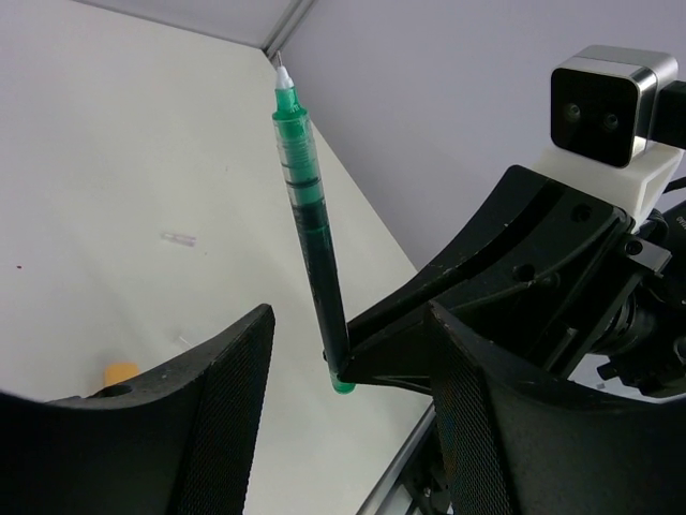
For the orange cap at (118, 372) versus the pale cap at (179, 238), the deeper object is the pale cap.
The camera's distance to the spot at (643, 266) comes out to 16 cm.
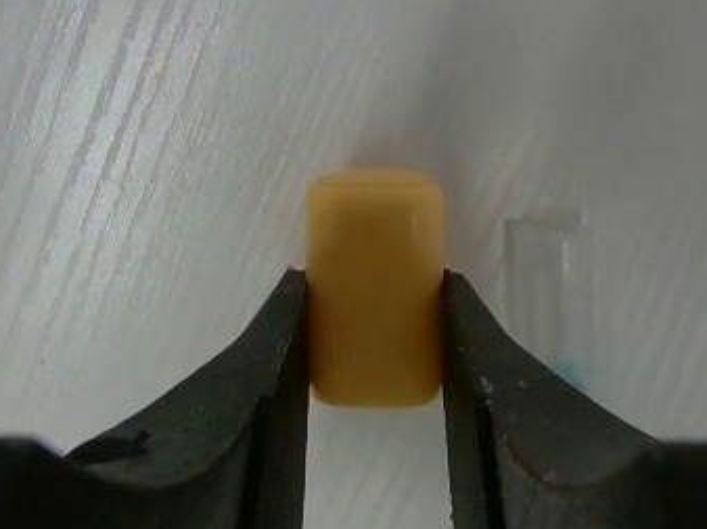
The camera's distance to the spot at (538, 283) comes out to 16 cm.
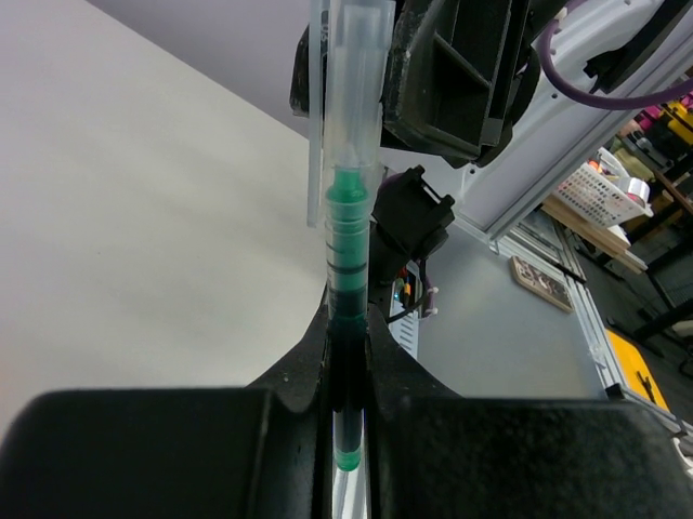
The camera's distance to the spot at (259, 363) comes out to 39 cm.
